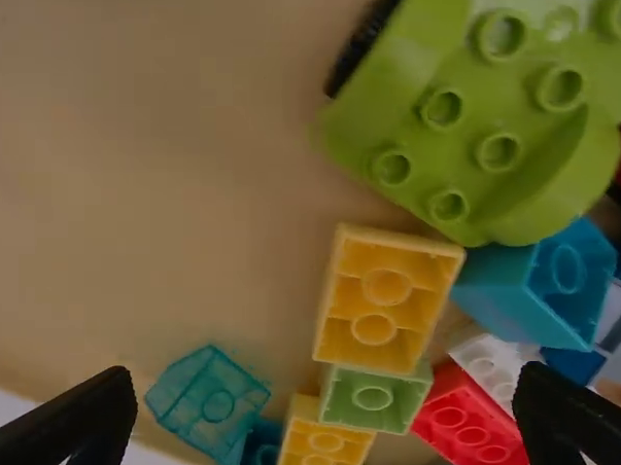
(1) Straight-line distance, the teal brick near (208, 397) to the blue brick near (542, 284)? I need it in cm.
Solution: ~12.8 centimeters
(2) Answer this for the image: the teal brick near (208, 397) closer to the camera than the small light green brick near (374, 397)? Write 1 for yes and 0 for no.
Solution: 0
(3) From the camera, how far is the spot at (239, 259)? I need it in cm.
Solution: 13.9 centimeters.
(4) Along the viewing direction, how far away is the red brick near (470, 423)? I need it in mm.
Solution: About 155 millimeters from the camera.
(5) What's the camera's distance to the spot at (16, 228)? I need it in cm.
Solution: I'd estimate 14.2 centimeters.
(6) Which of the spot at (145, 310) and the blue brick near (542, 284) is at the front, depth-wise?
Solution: That's the blue brick near (542, 284).
